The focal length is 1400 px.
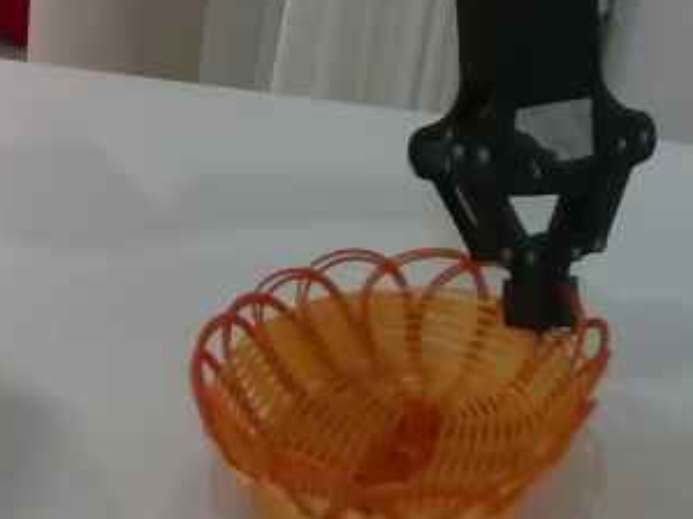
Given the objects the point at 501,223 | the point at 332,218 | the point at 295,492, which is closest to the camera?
the point at 295,492

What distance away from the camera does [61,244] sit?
59.7cm

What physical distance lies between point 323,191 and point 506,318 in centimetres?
23.9

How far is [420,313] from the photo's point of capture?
496mm

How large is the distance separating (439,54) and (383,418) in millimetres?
1403

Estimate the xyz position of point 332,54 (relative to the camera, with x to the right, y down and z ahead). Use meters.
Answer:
(-0.019, -0.277, 1.911)

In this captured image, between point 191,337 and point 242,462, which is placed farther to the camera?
point 191,337

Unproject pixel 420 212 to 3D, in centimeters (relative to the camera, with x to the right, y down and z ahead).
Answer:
(3.7, -2.4, 69.7)

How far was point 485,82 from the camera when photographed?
46.7cm

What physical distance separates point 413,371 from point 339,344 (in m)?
0.028

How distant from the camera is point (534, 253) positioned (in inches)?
18.65

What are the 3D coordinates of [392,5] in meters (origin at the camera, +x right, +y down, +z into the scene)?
(0.060, -0.329, 1.842)

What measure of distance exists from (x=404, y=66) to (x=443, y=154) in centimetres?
141.2

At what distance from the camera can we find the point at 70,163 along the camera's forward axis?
0.685 m

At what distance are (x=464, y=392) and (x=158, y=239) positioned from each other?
191 mm

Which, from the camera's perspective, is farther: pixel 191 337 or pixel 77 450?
pixel 191 337

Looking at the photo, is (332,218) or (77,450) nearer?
(77,450)

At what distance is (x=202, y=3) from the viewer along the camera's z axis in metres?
2.207

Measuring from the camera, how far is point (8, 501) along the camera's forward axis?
419 millimetres

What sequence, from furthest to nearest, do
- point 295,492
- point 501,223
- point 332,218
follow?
point 332,218 → point 501,223 → point 295,492

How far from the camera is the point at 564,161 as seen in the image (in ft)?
1.514

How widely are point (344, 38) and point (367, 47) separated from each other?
37 mm

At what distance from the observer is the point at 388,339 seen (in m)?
0.493
